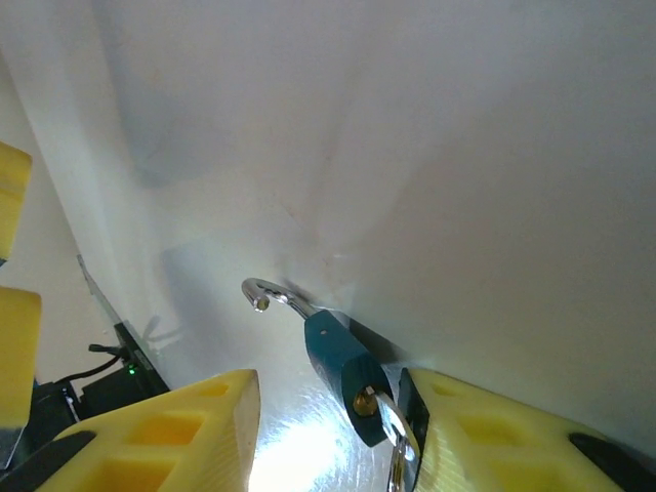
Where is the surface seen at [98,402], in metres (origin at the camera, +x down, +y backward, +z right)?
(0.164, -0.417, -0.237)

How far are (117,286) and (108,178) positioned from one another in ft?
0.629

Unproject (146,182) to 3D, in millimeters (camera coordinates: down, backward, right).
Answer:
(-32, -205, -92)

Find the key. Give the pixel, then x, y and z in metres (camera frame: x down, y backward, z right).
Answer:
(335, 361), at (0.026, -0.092, 0.002)

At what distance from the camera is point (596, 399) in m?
0.061

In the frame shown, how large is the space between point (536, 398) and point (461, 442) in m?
0.018

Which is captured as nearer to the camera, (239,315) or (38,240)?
(239,315)

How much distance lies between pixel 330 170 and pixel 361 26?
0.099ft

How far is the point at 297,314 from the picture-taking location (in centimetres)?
12.7

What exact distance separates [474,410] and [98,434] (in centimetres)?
6.3

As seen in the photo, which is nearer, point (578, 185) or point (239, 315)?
point (578, 185)

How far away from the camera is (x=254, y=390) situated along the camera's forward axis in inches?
3.55

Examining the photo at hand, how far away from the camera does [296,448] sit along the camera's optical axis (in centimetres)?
17.3

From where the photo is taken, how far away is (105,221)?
0.341 metres

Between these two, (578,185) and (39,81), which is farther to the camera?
(39,81)

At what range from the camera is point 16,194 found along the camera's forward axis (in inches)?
5.97

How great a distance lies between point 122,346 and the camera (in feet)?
1.623

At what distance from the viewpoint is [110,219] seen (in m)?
0.320
